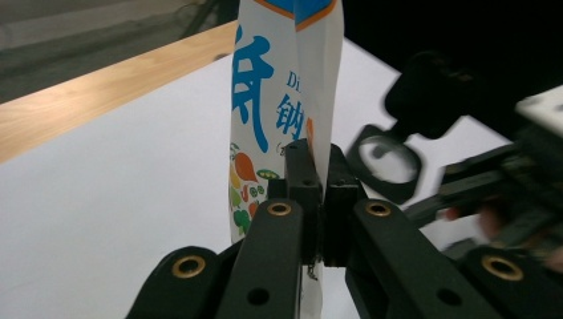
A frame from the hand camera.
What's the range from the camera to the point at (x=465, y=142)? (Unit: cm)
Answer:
48.4 centimetres.
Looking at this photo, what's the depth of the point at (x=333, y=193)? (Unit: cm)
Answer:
8.1 centimetres.
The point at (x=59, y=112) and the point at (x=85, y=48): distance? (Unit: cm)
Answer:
124.9 centimetres.
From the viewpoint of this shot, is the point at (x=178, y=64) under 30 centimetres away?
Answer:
Nope.
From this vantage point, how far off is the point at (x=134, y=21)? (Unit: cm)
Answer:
151.1 centimetres.
